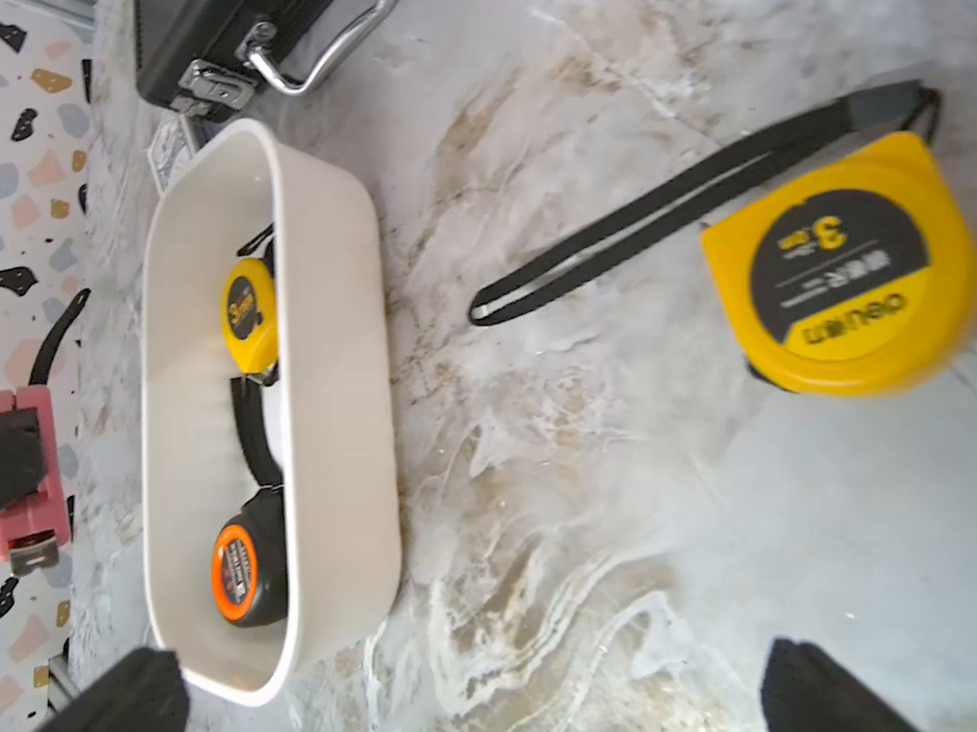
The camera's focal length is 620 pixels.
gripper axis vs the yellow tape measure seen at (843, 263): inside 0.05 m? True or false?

False.

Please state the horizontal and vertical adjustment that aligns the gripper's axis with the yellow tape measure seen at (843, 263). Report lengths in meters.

0.087 to the right / 0.033 up

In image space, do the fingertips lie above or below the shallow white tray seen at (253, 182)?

Below.

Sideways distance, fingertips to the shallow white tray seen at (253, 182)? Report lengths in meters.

0.129 to the left

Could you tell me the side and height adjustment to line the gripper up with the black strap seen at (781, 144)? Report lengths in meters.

0.088 to the right / 0.050 up

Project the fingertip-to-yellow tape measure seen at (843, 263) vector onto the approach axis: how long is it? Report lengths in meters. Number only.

0.078

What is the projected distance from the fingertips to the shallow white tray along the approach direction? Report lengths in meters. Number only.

0.283

